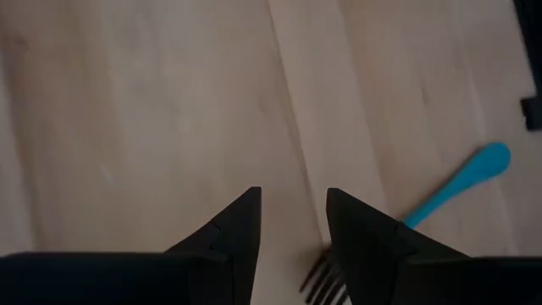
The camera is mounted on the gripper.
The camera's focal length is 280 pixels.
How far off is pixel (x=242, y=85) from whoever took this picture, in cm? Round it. Depth: 16 cm.
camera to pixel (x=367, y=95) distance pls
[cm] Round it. It's 18 cm away.
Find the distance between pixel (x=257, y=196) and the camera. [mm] Its depth is about 96 mm.
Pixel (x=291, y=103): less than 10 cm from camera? No.
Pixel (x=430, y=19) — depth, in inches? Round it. 8 in, roughly.
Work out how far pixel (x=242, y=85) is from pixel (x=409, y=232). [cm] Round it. Around 12 cm.
